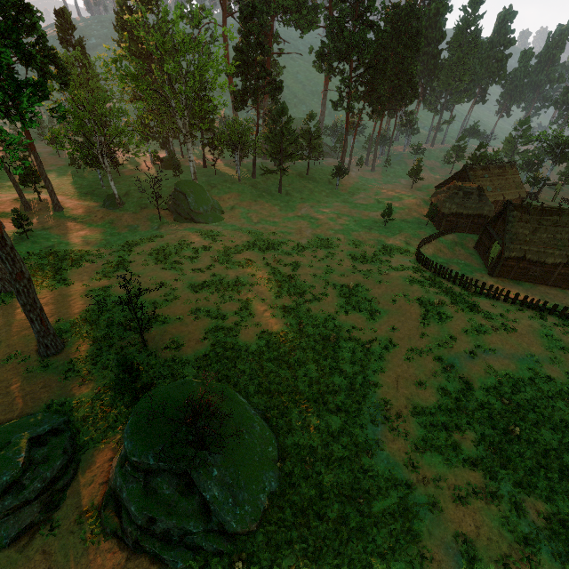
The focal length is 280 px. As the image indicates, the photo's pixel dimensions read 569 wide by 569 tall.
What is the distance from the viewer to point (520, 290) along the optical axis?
3195 cm

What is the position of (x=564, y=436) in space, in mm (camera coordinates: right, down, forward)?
(15564, 8438, 15836)

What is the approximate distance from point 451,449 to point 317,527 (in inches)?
315

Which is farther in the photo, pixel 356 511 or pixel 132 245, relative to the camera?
pixel 132 245

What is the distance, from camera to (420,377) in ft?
62.2

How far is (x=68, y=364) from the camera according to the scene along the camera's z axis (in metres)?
18.5

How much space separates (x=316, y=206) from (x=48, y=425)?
44.9m

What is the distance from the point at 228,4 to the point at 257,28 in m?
26.3

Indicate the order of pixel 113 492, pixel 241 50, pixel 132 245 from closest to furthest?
pixel 113 492, pixel 132 245, pixel 241 50

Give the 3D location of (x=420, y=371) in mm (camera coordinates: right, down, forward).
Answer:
(9219, 5894, 19344)

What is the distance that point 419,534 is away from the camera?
12.1m

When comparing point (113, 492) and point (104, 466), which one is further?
point (104, 466)

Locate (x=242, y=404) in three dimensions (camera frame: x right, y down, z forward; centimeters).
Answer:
(-225, 641, 1515)

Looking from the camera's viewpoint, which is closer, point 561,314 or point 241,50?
point 561,314

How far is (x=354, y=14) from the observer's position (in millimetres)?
50500

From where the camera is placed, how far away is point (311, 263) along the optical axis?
32.5 meters

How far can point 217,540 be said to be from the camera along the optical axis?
37.6ft

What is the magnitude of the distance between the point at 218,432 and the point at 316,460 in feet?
17.1

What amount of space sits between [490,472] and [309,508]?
29.8 feet

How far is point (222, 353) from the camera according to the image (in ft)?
65.2

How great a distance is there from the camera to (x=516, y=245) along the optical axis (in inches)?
1262

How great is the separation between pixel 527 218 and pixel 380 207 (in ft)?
71.2

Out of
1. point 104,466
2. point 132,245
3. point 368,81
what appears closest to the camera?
point 104,466
